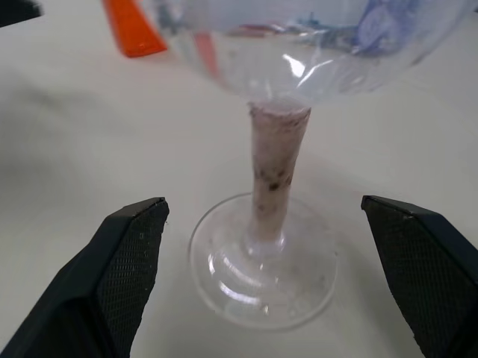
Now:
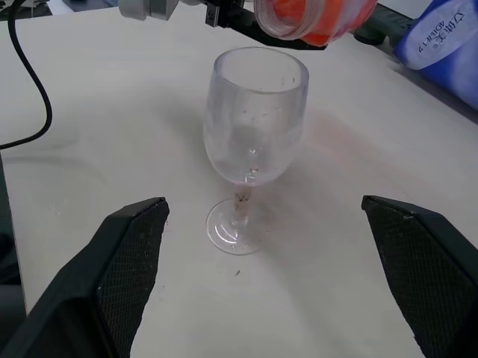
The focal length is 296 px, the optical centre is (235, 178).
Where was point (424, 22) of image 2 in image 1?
out of view
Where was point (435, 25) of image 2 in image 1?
out of view
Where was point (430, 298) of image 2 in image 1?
on the gripper
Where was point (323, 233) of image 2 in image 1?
hidden
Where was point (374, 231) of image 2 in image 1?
on the gripper
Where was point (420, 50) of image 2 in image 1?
out of view
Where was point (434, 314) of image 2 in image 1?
on the gripper
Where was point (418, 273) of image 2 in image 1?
on the gripper
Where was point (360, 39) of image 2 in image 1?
out of view
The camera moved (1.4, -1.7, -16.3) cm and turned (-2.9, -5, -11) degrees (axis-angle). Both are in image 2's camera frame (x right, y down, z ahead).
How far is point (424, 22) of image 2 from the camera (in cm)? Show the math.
Match in image 1: out of view, so can't triangulate
Depth by eye ~ 46.8 cm
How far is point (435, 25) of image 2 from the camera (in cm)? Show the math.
Match in image 1: out of view, so can't triangulate
Depth by eye ~ 45.7 cm
